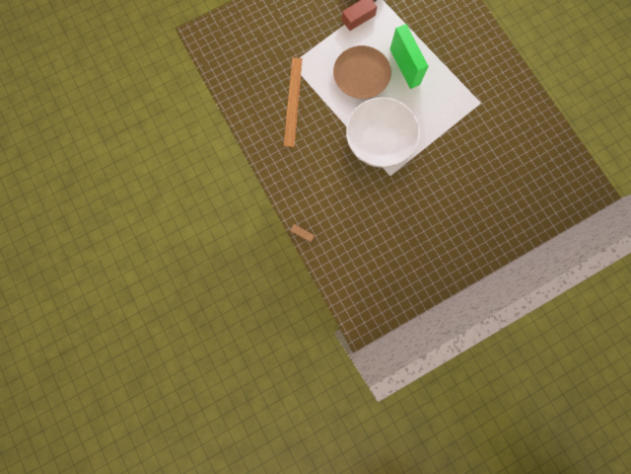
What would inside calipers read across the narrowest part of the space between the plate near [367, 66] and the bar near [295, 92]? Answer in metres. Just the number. 0.074
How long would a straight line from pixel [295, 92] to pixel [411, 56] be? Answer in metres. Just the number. 0.265
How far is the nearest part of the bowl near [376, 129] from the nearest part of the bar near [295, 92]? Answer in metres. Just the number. 0.117
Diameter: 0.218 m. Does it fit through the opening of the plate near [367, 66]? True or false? false
